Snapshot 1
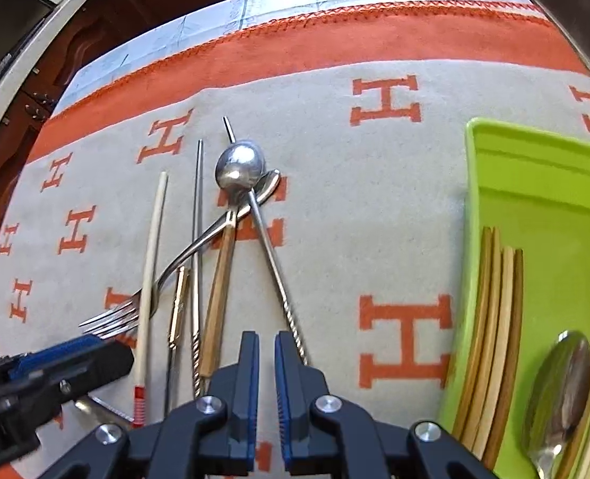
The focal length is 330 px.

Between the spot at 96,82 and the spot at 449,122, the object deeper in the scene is the spot at 96,82.
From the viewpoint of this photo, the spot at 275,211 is 184 mm away.
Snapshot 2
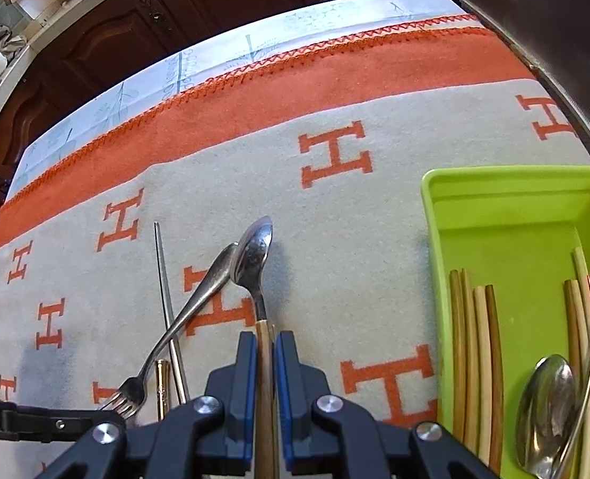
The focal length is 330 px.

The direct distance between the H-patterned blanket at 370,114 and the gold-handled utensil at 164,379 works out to 217 mm.
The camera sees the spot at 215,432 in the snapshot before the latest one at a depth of 68 mm.
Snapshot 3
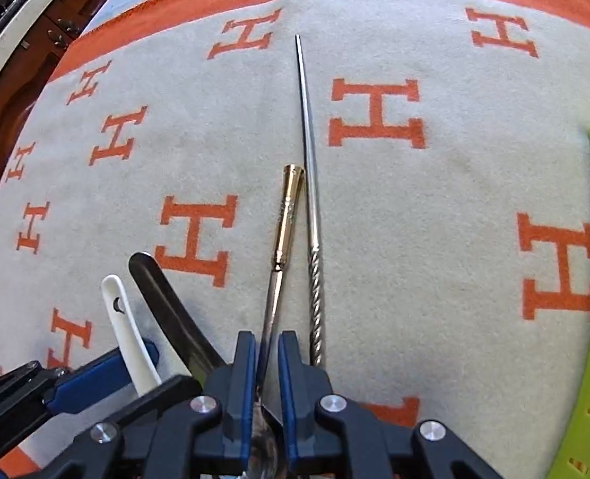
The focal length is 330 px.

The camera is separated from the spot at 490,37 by 142 mm.
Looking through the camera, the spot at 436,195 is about 127 mm away.
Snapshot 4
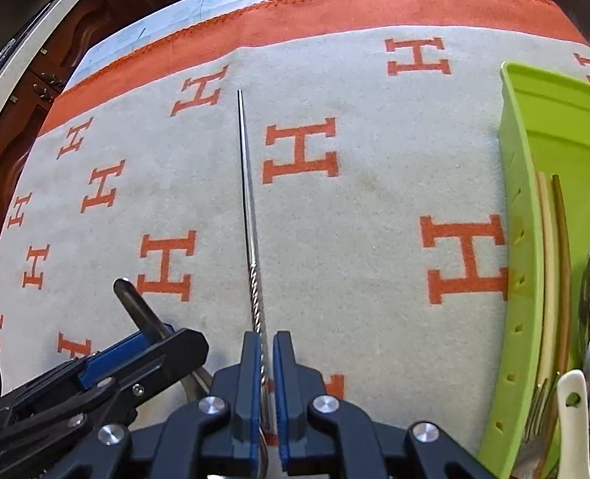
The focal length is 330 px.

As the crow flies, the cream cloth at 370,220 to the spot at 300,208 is 38 mm.
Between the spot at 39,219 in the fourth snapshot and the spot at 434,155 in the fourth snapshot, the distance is 351 mm.
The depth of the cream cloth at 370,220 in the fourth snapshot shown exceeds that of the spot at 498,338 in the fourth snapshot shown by 38 mm.
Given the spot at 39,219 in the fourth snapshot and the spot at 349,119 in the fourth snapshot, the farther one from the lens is the spot at 39,219 in the fourth snapshot.
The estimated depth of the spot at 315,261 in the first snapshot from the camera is 166 mm.
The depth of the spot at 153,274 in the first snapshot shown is 192 mm.
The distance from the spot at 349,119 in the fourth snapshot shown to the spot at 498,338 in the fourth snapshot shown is 148 mm.
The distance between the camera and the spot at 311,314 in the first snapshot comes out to 157 mm.
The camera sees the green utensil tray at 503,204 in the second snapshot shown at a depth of 138 mm.
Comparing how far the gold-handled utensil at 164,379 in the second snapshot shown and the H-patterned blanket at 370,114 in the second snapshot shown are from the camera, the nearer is the gold-handled utensil.
